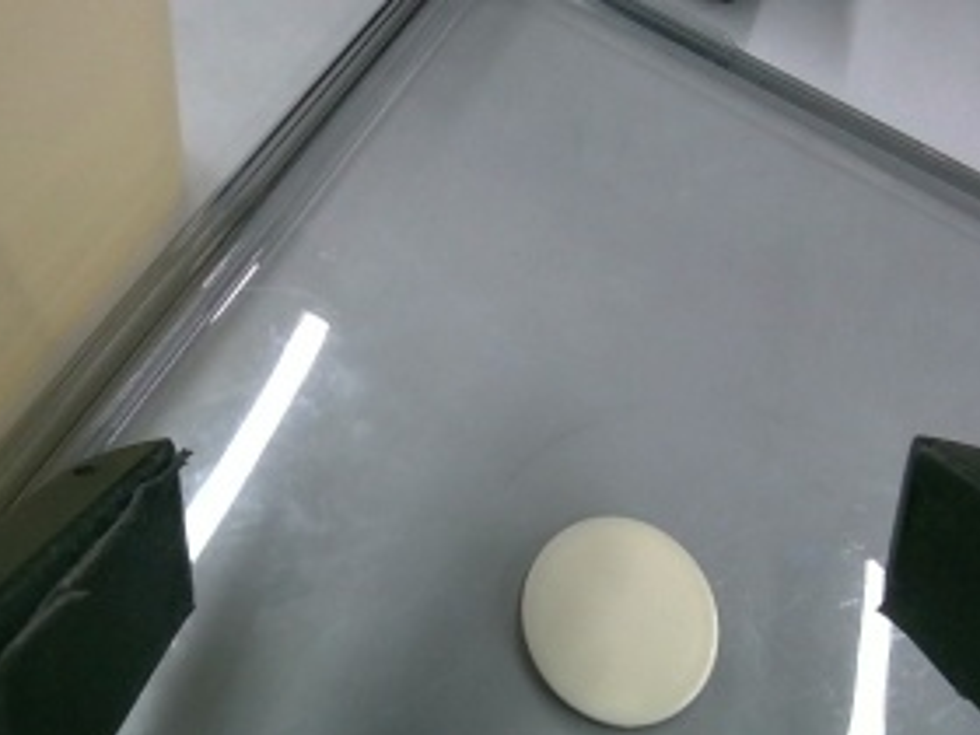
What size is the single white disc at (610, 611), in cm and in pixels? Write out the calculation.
Physical span ≈ 3.5 cm
Opposite edges: (545, 546), (696, 697)
Span in pixels = √((696 - 545)² + (697 - 546)²) = 214 px
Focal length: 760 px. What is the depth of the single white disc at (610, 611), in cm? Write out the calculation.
Distance = focal length × physical span / span in pixels = 760 × 3.5 / 214 = 12.4 cm
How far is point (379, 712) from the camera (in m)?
0.120
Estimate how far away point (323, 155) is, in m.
0.161
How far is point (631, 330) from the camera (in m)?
0.159
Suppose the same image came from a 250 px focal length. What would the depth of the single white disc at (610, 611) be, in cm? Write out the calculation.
Distance = focal length × physical span / span in pixels = 250 × 3.5 / 214 = 4.1 cm
